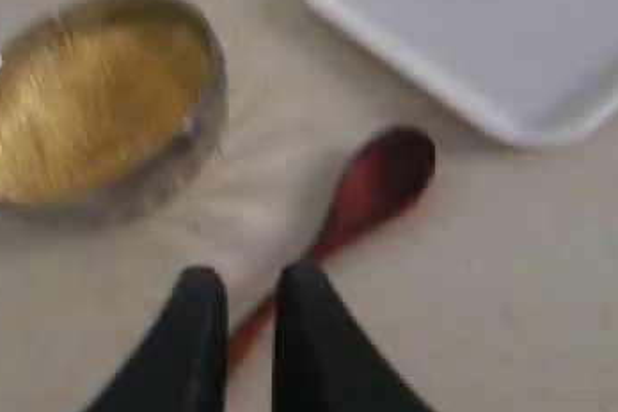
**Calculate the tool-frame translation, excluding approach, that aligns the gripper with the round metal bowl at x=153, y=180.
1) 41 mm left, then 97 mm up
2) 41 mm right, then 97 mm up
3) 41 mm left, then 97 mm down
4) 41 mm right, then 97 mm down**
3

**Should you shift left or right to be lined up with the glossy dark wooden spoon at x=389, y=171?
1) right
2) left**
1

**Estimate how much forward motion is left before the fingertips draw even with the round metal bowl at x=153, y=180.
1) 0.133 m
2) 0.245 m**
2

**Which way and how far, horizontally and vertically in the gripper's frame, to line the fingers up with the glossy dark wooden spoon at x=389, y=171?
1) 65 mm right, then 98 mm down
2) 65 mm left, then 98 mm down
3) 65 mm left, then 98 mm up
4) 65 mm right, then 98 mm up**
1

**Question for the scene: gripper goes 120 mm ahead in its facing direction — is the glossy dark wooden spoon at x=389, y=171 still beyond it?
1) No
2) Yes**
2

